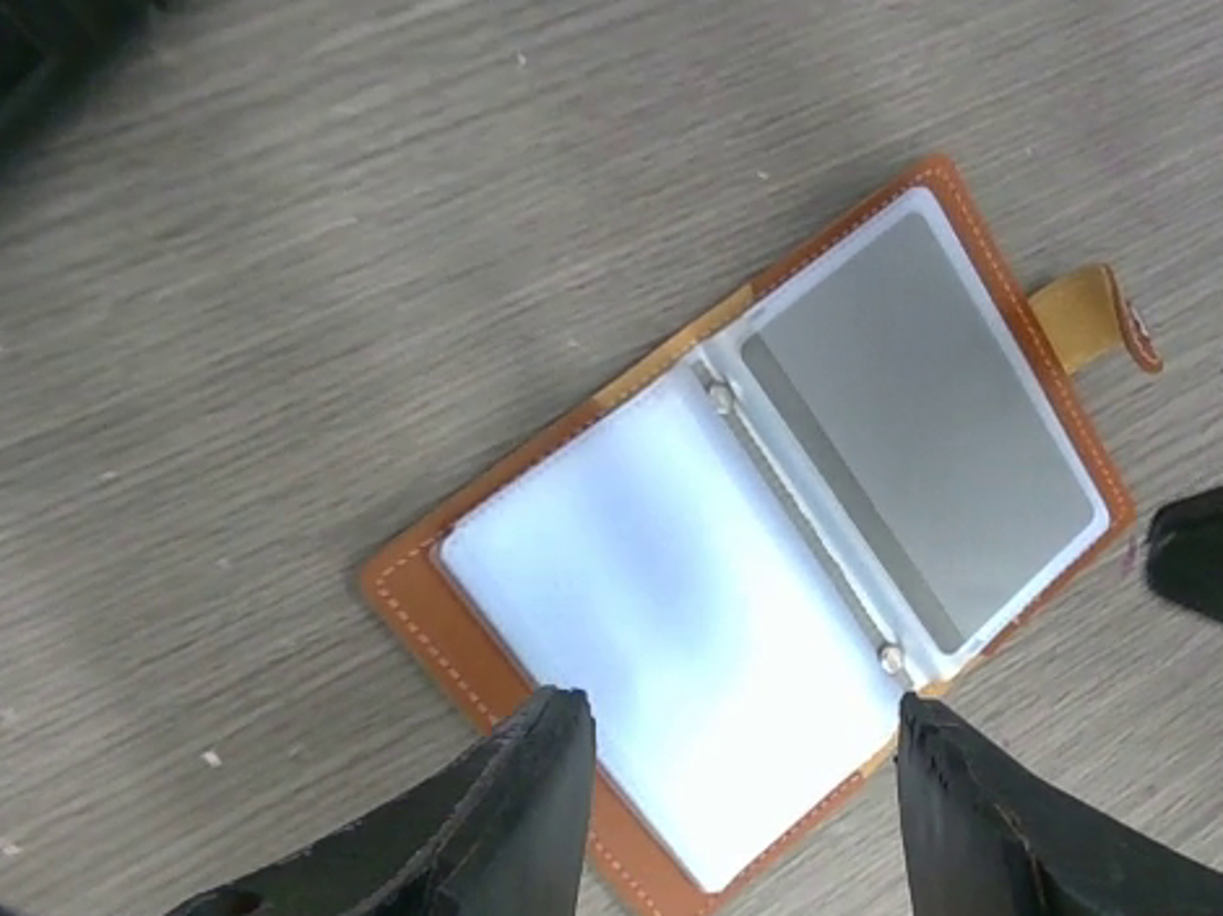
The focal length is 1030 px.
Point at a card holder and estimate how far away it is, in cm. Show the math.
Location: (922, 214)
Edges: (662, 346), (947, 681)
Span in pixels = sqrt((947 - 662)^2 + (681 - 346)^2) = 440 px
Actual span ≈ 9.8 cm
Depth = focal length * actual span / span in pixels = 1030 * 9.8 / 440 = 22.9 cm
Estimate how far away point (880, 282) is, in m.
0.222
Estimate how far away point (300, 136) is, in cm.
18.3
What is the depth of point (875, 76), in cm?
22.5
